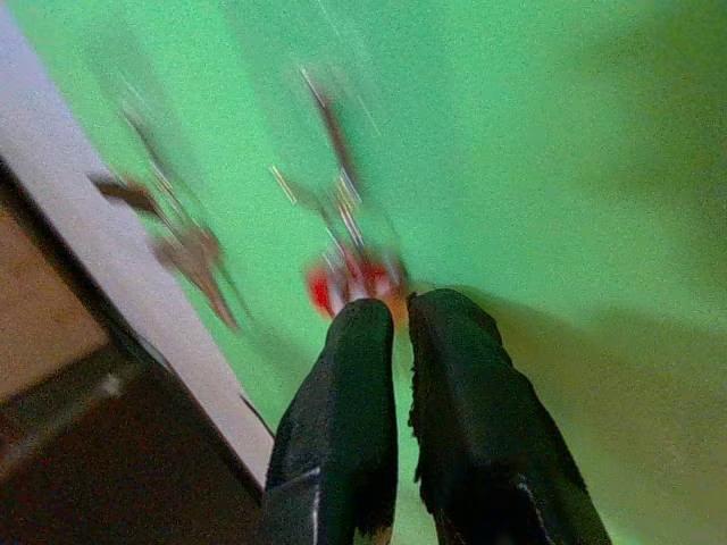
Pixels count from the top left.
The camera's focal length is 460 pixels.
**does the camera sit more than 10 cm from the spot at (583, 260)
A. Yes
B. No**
B

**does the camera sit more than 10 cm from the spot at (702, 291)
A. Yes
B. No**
B

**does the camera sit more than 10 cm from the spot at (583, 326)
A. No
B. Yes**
A

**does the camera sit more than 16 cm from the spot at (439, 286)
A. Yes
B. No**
B

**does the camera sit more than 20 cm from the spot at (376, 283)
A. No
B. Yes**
A

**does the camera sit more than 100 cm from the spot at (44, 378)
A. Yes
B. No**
B

